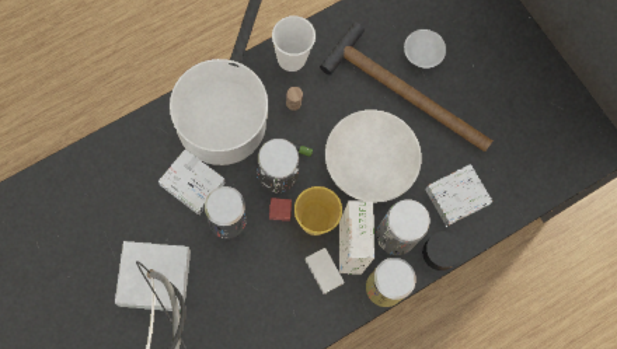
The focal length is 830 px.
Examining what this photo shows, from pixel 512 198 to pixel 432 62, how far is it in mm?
290

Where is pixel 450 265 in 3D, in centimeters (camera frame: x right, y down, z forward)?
(24.1, 15.4, 142.8)

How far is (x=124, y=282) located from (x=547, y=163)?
78.2 centimetres

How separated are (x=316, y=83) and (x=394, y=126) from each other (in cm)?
16.9

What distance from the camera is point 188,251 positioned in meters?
1.412

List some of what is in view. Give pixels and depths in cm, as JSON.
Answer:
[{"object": "bowl", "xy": [373, 156], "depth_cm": 150.9}, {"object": "can", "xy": [226, 212], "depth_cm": 134.8}, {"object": "box", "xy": [459, 195], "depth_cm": 147.2}, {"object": "jar", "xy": [403, 227], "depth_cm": 133.7}]

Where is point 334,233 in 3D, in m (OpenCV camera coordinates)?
(0.045, 0.103, 1.473)

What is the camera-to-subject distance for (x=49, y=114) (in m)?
2.163

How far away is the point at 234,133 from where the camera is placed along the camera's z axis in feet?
4.941

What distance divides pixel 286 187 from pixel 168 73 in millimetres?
879

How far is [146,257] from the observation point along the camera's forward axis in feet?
4.560

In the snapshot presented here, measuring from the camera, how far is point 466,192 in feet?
4.835

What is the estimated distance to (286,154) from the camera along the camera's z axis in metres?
1.396

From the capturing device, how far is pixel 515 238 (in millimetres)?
2146

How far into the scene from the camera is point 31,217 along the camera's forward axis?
1.450 m
